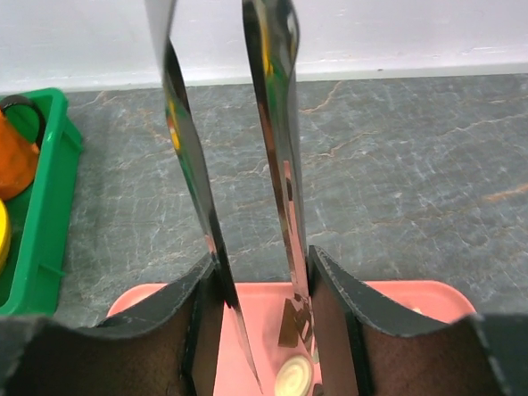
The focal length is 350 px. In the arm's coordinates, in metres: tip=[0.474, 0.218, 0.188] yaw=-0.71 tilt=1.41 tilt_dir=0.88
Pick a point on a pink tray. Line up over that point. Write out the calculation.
Pink tray: pixel (408, 295)
Going straight down, the gripper lands at: (290, 332)
Error right in the image ≈ 0.099 m
Error up in the image ≈ 0.026 m
Image right, in the arm's axes = (cos(yaw), sin(yaw)) = (cos(-0.71), sin(-0.71)) = (0.758, -0.652)
Image up, in the arm's axes = (-sin(yaw), cos(yaw)) = (0.652, 0.758)
Move = error right * image right + error up * image up = 0.099 * (0.758, -0.652) + 0.026 * (0.652, 0.758) = (0.092, -0.045) m
Goal = tip + move = (0.474, 0.218) + (0.092, -0.045) = (0.566, 0.173) m
Distance to move = sqrt(0.092^2 + (-0.045)^2) = 0.102 m
Lined up before the move (within 0.02 m)? 0.102 >= 0.02, so no
